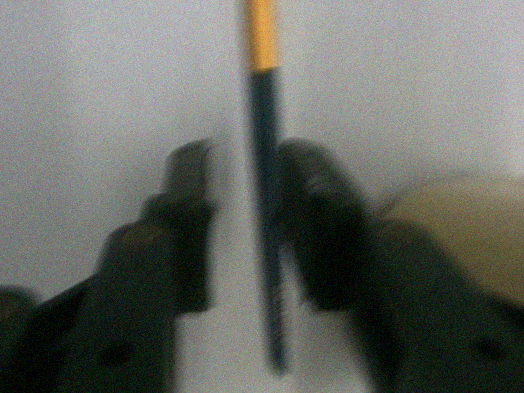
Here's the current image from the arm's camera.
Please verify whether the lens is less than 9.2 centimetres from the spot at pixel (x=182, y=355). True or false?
false
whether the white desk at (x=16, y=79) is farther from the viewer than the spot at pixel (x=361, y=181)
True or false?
false
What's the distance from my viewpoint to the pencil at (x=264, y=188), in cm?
13.4
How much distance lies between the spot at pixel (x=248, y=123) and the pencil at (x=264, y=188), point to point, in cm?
2.3
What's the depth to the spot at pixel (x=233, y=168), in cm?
13.1
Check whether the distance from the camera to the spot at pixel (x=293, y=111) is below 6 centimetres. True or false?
false
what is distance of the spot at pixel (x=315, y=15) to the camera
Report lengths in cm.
13.3
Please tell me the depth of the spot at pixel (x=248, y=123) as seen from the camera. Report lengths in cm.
13.1
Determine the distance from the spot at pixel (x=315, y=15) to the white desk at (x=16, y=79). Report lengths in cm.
9.5
